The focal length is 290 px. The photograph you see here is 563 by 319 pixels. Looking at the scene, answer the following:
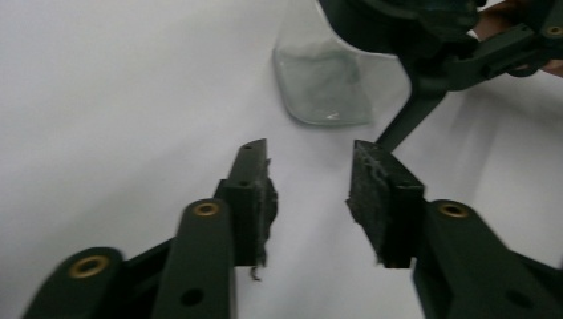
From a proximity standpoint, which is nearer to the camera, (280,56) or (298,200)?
(298,200)

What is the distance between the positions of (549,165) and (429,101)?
7.67 inches

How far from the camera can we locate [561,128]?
27.9 cm

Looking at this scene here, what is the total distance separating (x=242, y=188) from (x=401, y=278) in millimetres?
125

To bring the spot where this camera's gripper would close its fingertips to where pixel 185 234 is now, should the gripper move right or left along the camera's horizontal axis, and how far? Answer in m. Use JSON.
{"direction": "left", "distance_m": 0.032}

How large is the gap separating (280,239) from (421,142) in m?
0.132

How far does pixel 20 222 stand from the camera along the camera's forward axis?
0.118 meters

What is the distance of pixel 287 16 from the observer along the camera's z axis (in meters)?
0.231

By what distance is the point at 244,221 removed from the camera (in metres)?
0.079

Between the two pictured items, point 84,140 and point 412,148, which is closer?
point 84,140

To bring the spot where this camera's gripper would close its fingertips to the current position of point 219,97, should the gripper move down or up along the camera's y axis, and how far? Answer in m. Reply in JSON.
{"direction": "up", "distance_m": 0.040}

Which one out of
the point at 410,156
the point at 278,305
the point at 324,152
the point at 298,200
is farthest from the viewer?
the point at 410,156

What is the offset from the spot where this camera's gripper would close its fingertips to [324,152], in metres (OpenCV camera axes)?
(0.017, -0.007, 0.069)

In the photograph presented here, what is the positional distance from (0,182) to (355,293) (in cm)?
16.9

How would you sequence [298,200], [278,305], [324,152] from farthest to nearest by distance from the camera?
[324,152] → [298,200] → [278,305]

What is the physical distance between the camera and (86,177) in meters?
0.133

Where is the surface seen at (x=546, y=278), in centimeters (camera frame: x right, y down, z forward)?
(5.3, 2.4, 5.8)

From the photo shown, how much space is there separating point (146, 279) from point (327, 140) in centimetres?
13.9

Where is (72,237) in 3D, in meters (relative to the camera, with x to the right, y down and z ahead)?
(-0.088, 0.033, 0.121)

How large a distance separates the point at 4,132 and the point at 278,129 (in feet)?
0.438

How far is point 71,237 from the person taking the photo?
0.121 meters

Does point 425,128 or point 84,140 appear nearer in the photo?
point 84,140

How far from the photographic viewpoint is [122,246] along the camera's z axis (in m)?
0.125

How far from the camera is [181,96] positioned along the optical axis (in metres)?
0.168

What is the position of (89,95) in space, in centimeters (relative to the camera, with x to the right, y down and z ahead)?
(-10.2, -3.4, 15.2)

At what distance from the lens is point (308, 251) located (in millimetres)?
148

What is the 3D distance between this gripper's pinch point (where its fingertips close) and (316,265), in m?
0.063
